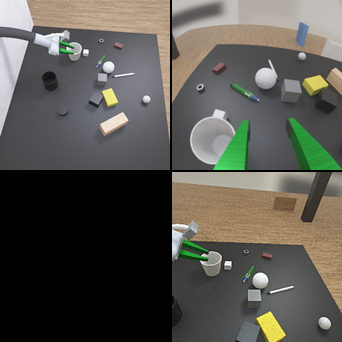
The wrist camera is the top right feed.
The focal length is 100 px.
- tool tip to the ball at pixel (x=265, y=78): 0.20m
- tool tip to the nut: 0.31m
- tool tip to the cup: 0.19m
